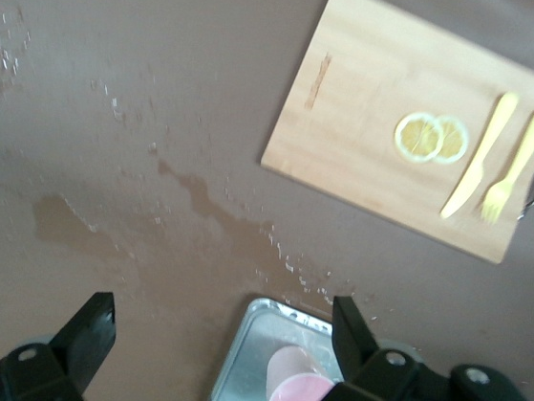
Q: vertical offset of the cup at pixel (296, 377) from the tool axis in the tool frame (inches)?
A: Move 5.7 inches down.
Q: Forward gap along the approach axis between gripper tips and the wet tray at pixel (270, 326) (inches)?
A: 9.9 inches along the approach axis.
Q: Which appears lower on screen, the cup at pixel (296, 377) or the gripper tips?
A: The cup at pixel (296, 377) is lower in the camera image.
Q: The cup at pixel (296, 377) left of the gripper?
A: No
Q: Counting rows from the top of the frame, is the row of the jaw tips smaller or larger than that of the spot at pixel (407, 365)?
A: The row number is smaller for the jaw tips.
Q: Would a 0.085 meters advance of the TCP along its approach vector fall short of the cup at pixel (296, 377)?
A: Yes
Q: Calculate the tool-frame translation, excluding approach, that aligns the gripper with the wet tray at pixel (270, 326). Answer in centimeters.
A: Shift 3.7 centimeters right and 13.5 centimeters down.
